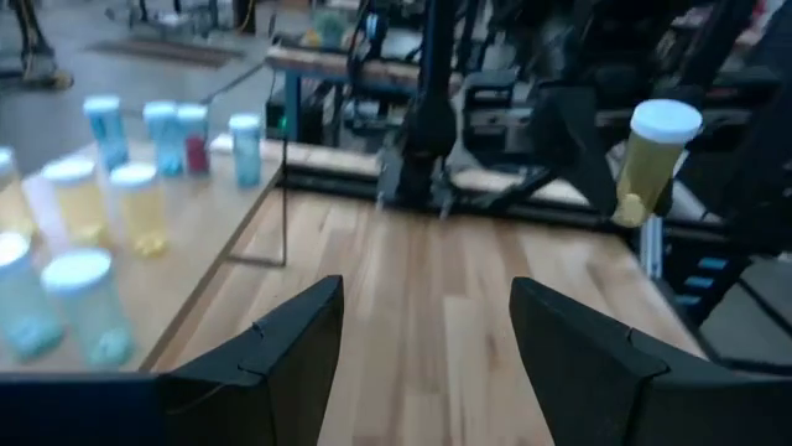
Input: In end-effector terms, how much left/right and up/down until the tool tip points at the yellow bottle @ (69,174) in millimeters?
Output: left 218mm, then up 1mm
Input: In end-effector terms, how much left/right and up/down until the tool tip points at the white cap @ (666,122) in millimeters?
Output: right 115mm, then up 38mm
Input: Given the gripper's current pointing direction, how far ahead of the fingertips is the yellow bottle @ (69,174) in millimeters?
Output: 149mm
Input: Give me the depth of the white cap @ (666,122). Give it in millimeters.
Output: 186mm
